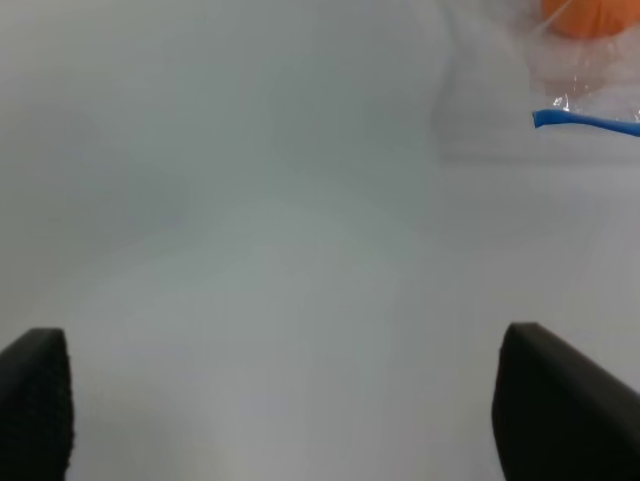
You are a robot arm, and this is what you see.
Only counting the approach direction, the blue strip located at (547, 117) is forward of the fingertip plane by 286 millimeters.
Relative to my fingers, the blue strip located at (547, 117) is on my right.
